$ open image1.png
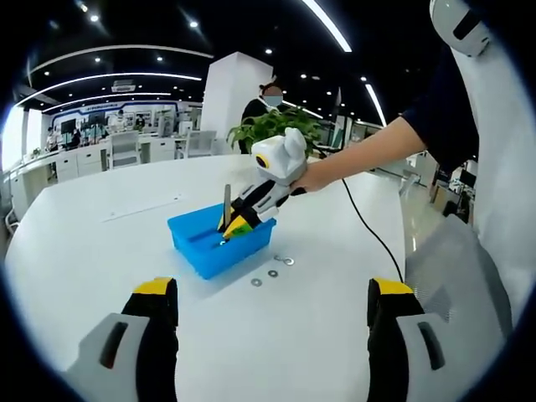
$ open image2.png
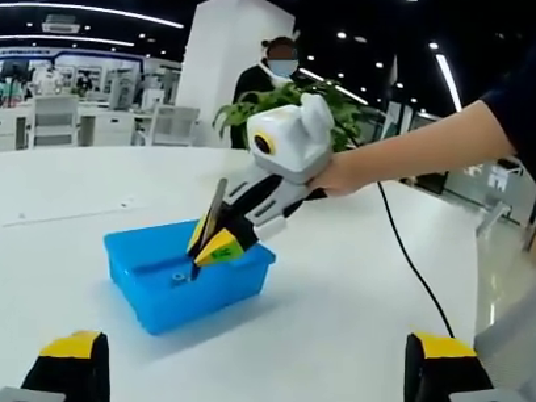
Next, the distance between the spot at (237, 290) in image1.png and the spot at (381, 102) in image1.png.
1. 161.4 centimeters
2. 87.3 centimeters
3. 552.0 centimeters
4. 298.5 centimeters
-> 3. 552.0 centimeters
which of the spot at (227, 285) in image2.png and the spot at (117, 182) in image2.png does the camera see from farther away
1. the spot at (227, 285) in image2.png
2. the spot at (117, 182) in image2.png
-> 2. the spot at (117, 182) in image2.png
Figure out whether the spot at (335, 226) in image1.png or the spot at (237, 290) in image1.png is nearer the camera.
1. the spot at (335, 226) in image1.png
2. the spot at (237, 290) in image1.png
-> 2. the spot at (237, 290) in image1.png
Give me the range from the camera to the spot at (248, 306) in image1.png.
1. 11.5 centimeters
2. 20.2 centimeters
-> 2. 20.2 centimeters
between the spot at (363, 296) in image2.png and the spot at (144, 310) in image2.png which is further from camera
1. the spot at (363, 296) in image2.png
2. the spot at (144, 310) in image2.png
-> 1. the spot at (363, 296) in image2.png
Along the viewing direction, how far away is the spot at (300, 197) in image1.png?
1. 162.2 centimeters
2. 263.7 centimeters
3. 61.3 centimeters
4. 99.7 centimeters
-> 3. 61.3 centimeters
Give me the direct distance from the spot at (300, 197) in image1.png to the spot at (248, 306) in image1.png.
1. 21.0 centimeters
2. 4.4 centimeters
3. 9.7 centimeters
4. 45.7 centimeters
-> 4. 45.7 centimeters
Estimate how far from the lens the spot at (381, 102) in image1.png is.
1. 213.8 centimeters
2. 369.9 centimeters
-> 2. 369.9 centimeters
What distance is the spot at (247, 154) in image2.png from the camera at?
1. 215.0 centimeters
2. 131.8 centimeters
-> 2. 131.8 centimeters
